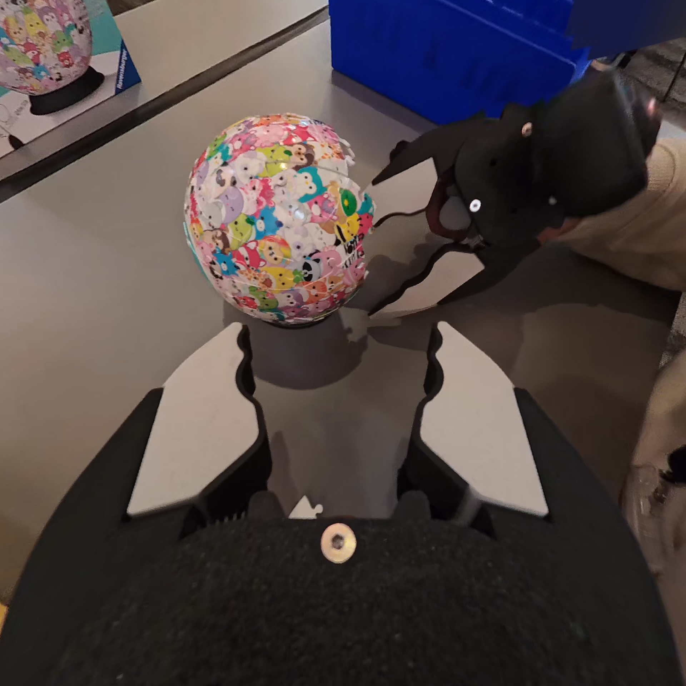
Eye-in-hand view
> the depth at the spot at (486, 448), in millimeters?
69 millimeters
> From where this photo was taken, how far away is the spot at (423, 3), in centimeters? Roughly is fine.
28 centimeters
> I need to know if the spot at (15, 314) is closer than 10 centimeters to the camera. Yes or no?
no
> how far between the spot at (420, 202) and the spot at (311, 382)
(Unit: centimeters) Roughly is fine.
15 centimeters
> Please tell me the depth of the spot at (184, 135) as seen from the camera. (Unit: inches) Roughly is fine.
12 inches
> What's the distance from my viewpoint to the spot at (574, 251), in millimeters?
315 millimeters
